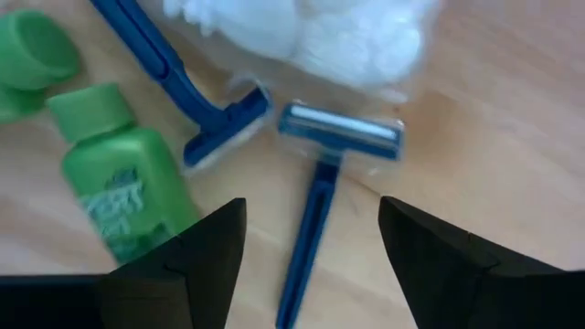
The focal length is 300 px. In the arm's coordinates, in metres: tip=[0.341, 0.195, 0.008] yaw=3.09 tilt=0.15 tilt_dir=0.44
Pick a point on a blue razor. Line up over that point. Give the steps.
Blue razor: pixel (319, 183)
Where the gripper would land: (321, 195)
Offset right in the image ≈ -0.001 m
Offset up in the image ≈ 0.006 m
Image right, in the arm's axes = (cos(yaw), sin(yaw)) = (cos(3.09), sin(3.09)) = (-0.999, 0.052)
Image up, in the arm's axes = (-sin(yaw), cos(yaw)) = (-0.052, -0.999)
Move = offset right × image right + offset up × image up = -0.001 × (-0.999, 0.052) + 0.006 × (-0.052, -0.999) = (0.001, -0.006) m
Goal = tip + move = (0.341, 0.195) + (0.001, -0.006) = (0.342, 0.189) m
Distance to move = √(0.001² + (-0.006)²) = 0.006 m
Lined up before the move (within 0.02 m)? 0.006 < 0.02, so yes
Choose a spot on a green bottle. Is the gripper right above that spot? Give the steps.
Green bottle: pixel (128, 197)
Where the gripper would land: (321, 195)
Offset right in the image ≈ -0.065 m
Offset up in the image ≈ 0.011 m
Image right, in the arm's axes = (cos(yaw), sin(yaw)) = (cos(3.09), sin(3.09)) = (-0.999, 0.052)
Image up, in the arm's axes = (-sin(yaw), cos(yaw)) = (-0.052, -0.999)
Move = offset right × image right + offset up × image up = -0.065 × (-0.999, 0.052) + 0.011 × (-0.052, -0.999) = (0.064, -0.014) m
Goal = tip + move = (0.341, 0.195) + (0.064, -0.014) = (0.405, 0.181) m
Distance to move = √(0.064² + (-0.014)²) = 0.066 m
Lined up (within 0.02 m)? 0.066 ≥ 0.02, so no
